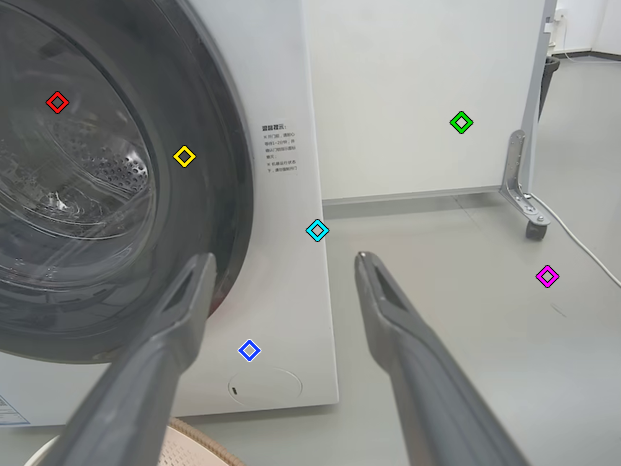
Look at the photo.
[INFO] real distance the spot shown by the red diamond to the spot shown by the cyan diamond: 12 inches.
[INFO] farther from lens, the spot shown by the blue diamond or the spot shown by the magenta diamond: The spot shown by the magenta diamond.
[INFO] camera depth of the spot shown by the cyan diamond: 16 inches.
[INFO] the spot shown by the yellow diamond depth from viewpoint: 13 inches.
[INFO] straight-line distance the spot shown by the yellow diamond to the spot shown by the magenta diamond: 33 inches.
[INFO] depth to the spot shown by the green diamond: 38 inches.
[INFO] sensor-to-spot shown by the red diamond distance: 14 inches.
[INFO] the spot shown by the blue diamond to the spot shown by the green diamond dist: 32 inches.
